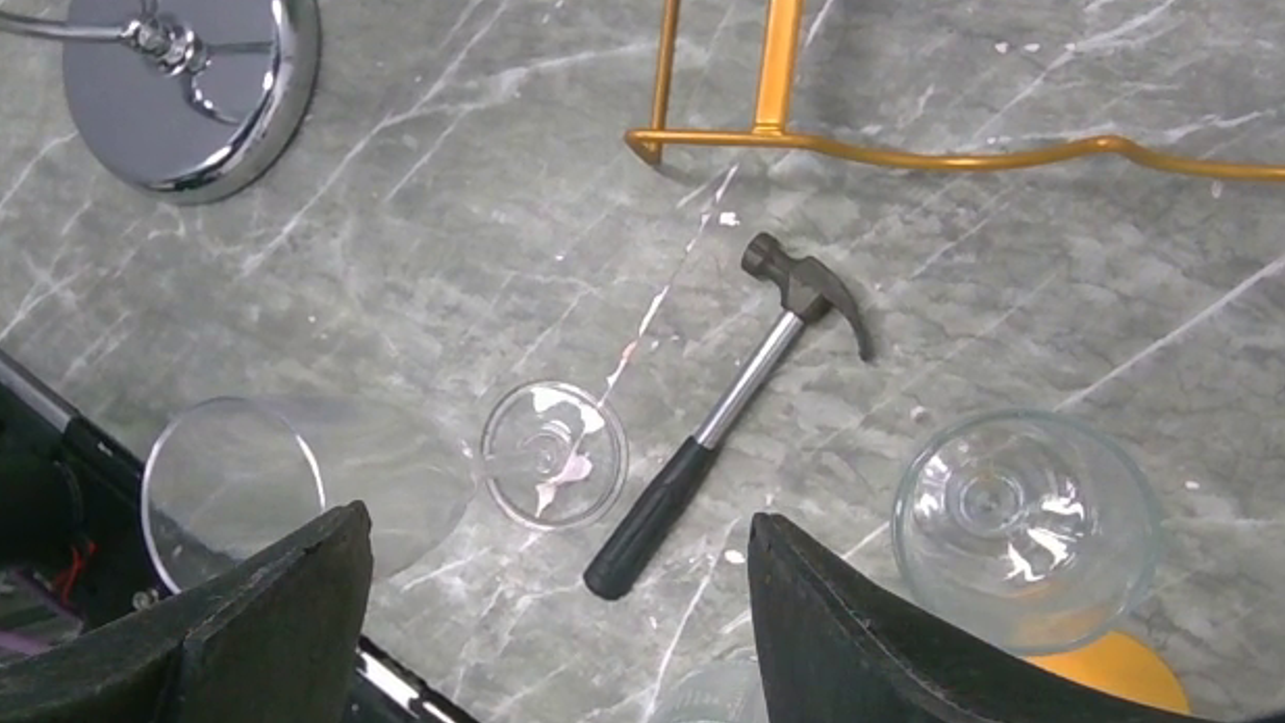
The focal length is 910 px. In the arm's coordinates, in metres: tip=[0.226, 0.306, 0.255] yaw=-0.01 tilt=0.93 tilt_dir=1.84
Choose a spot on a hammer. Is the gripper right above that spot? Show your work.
Hammer: at (815, 292)
Spot straight below the gripper: (778, 464)
Error right in the picture ≈ 0.016 m
Error up in the picture ≈ 0.069 m
Picture right, in the arm's axes = (cos(yaw), sin(yaw)) = (cos(-0.01), sin(-0.01)) = (1.000, -0.010)
Picture up, in the arm's axes = (-sin(yaw), cos(yaw)) = (0.010, 1.000)
Move = error right · picture right + error up · picture up = 0.016 · (1.000, -0.010) + 0.069 · (0.010, 1.000) = (0.017, 0.069) m
Target = tip + move = (0.226, 0.306) + (0.017, 0.069) = (0.243, 0.375) m
Distance to move = √(0.017² + 0.069²) = 0.071 m
Lined up (within 0.02 m)? 0.071 ≥ 0.02, so no
